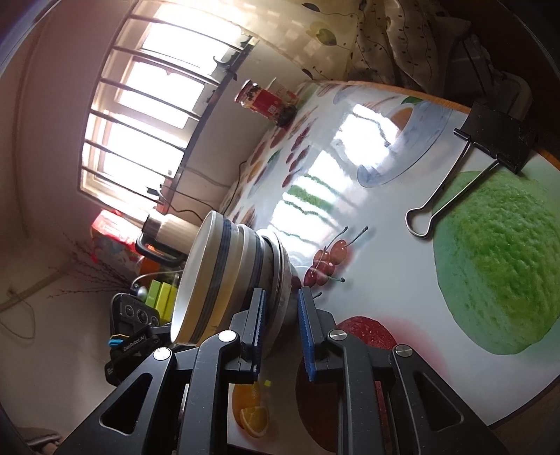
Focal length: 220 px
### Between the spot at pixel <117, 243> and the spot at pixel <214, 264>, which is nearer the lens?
the spot at pixel <214, 264>

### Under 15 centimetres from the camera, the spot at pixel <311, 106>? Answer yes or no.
no

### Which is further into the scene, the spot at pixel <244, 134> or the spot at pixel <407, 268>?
the spot at pixel <244, 134>

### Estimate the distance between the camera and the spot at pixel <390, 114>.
14.7 centimetres

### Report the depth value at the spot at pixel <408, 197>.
11.0 centimetres

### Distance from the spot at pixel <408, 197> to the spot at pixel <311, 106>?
32.6 centimetres

